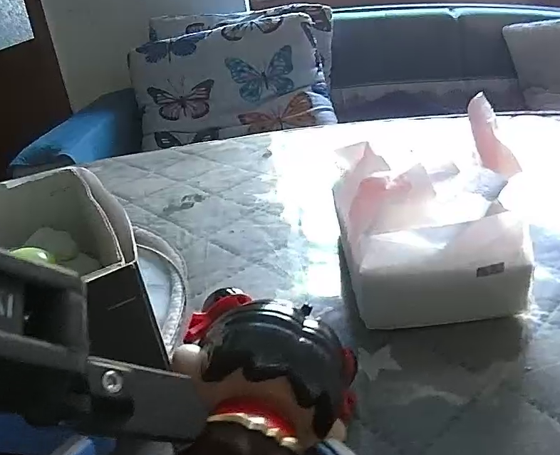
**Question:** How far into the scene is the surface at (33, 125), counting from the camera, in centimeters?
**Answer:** The depth of the surface at (33, 125) is 218.6 centimeters.

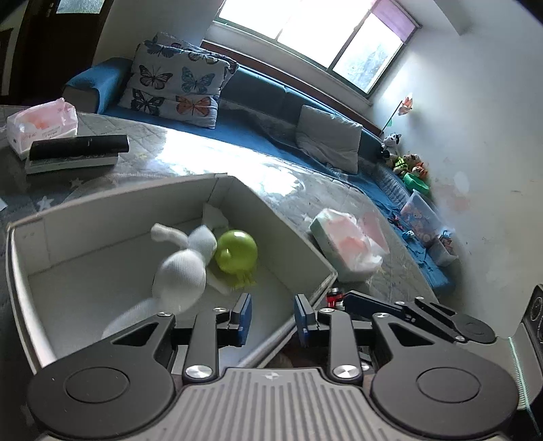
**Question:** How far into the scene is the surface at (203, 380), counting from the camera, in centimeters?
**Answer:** The depth of the surface at (203, 380) is 5.9 centimeters.

